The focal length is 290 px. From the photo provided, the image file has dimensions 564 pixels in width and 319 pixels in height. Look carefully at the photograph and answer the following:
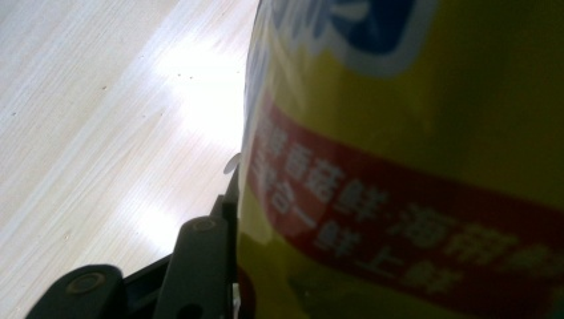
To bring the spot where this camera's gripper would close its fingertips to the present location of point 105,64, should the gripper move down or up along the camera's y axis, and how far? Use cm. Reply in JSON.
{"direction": "up", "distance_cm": 7.2}

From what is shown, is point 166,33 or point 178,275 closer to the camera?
point 178,275

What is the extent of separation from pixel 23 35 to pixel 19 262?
0.18 meters

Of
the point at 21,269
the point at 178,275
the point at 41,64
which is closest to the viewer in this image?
the point at 178,275

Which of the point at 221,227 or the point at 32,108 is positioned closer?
the point at 221,227

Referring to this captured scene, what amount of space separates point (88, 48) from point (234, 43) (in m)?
0.12

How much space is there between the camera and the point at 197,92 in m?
0.27

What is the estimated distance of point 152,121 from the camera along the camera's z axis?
0.25 meters

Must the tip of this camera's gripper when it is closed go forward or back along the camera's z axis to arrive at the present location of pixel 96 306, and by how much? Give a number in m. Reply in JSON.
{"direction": "back", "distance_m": 0.055}

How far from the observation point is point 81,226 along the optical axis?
254 millimetres

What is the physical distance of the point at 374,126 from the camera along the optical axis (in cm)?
4.8

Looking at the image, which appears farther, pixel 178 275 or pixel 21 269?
pixel 21 269

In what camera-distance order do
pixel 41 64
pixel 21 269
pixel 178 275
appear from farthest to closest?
1. pixel 21 269
2. pixel 41 64
3. pixel 178 275

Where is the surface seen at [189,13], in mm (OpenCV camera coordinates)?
(-72, -114, 226)

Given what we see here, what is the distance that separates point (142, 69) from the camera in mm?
220

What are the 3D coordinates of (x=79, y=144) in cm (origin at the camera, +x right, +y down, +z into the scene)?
(-15.1, -1.1, 21.4)

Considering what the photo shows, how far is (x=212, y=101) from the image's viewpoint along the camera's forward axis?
28.9 centimetres

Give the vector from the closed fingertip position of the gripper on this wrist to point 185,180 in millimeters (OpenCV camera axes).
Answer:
(-117, 17, 214)

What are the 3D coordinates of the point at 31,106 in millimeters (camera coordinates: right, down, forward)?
(-156, -33, 179)

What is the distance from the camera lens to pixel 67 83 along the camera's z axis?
7.31 inches

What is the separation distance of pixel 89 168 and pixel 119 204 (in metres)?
0.05

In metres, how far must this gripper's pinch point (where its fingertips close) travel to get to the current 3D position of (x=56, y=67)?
0.17

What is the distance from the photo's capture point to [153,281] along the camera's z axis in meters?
0.08

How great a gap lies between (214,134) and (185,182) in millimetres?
65

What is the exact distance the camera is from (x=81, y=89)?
0.20 m

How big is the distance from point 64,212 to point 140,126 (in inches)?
3.61

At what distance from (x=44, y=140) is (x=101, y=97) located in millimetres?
47
